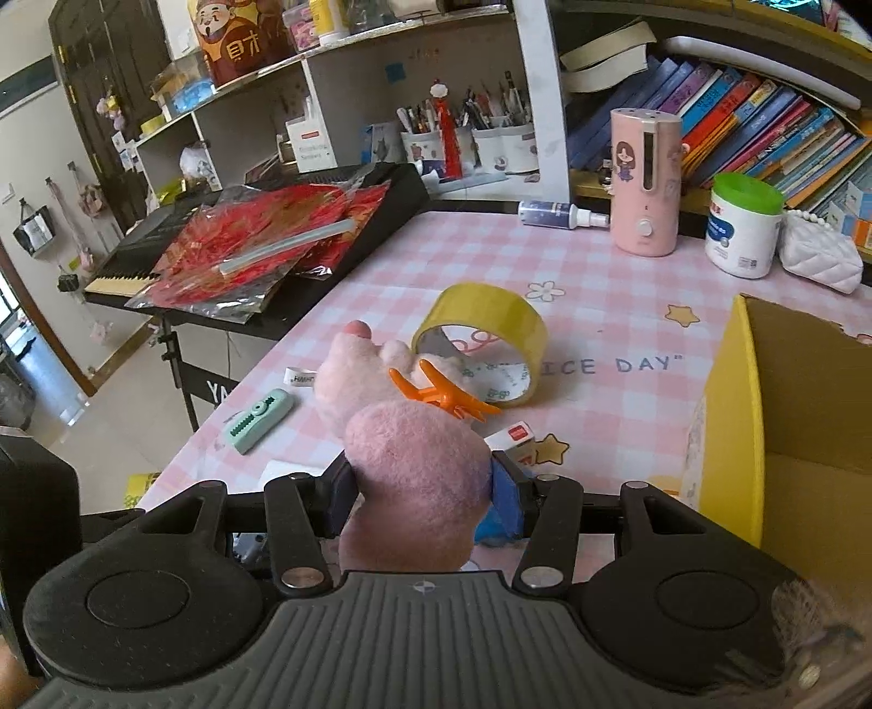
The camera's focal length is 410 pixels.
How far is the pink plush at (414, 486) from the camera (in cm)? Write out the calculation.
True span ≈ 4.0 cm
Opposite edges: (358, 484), (489, 490)
Span in the image = √((489 − 358)² + (490 − 484)²) = 131 px
Distance from the camera = focal length × true span ÷ span in the image = 410 × 4.0 ÷ 131 = 12.5 cm
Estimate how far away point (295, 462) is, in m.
0.305
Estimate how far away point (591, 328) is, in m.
0.351
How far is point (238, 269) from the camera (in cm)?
46.6
